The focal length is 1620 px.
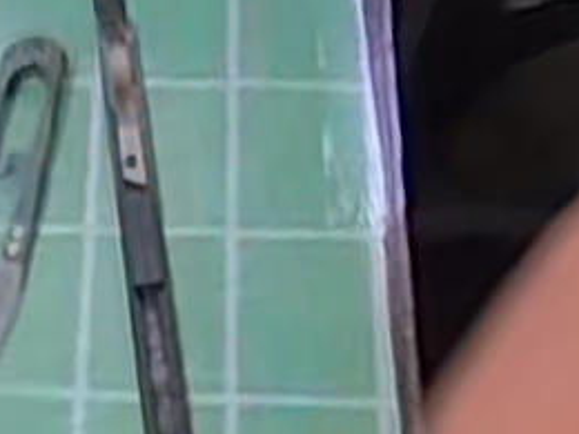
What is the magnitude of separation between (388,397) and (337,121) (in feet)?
0.27

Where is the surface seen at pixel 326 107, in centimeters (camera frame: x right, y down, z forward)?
(1.0, -3.1, 45.9)

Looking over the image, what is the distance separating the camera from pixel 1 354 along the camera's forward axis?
416mm

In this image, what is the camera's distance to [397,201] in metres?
0.44

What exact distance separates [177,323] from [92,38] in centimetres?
9.2

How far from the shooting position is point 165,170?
1.460 ft

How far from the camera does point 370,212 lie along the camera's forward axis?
443 millimetres

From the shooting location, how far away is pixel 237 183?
1.457 ft

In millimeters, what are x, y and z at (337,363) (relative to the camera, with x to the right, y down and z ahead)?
(12, 38, 423)

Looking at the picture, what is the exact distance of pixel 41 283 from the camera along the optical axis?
0.43 m

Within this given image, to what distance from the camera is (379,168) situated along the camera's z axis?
450 mm

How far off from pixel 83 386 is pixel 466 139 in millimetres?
263

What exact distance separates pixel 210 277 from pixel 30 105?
0.237 feet

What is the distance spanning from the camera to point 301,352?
0.42 metres

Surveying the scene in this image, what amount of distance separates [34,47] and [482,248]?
244mm

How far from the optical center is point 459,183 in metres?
0.64

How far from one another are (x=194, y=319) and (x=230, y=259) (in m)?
0.02

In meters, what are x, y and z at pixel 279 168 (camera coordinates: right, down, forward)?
(-0.003, -0.014, 0.449)
